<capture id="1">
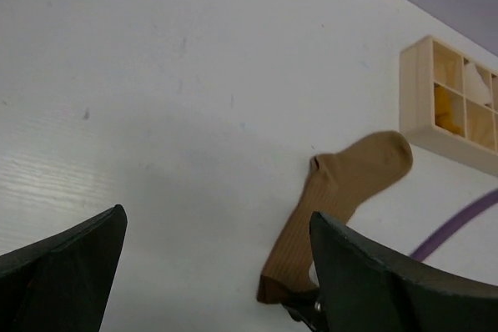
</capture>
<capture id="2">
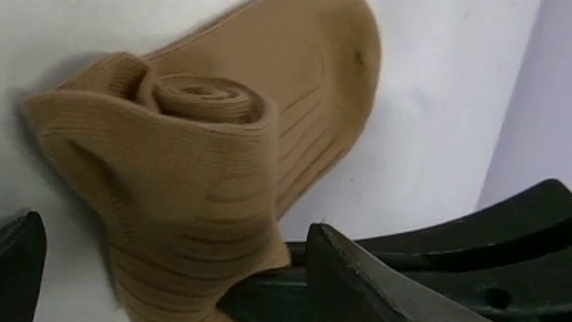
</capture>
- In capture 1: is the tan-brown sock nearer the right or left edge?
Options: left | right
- right
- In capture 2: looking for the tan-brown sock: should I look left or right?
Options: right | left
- left
